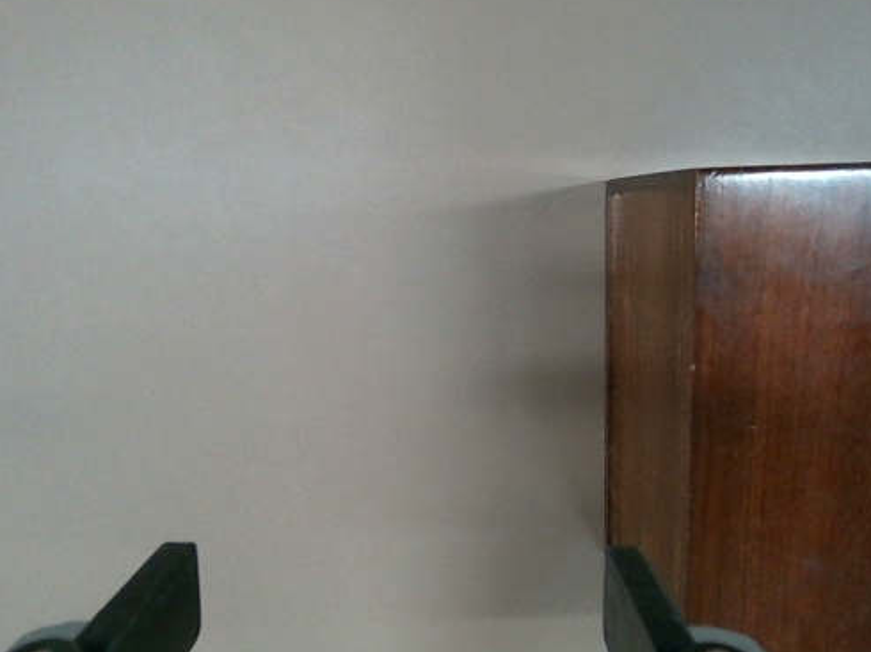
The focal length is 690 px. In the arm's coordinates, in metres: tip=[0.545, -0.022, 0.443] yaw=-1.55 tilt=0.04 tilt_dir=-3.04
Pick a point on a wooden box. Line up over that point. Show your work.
Wooden box: pixel (807, 315)
Going straight down, the gripper lands at: (431, 326)
Error right in the picture ≈ 0.220 m
Error up in the picture ≈ 0.031 m
Picture right, in the arm's axes = (cos(yaw), sin(yaw)) = (cos(-1.55), sin(-1.55)) = (0.021, -1.000)
Picture up, in the arm's axes = (-sin(yaw), cos(yaw)) = (1.000, 0.021)
Move = error right × picture right + error up × picture up = 0.220 × (0.021, -1.000) + 0.031 × (1.000, 0.021) = (0.036, -0.219) m
Goal = tip + move = (0.545, -0.022) + (0.036, -0.219) = (0.581, -0.241) m
Length of the move = √(0.036² + (-0.219)²) = 0.222 m
Lined up to begin with (within 0.02 m)? 0.222 ≥ 0.02, so no
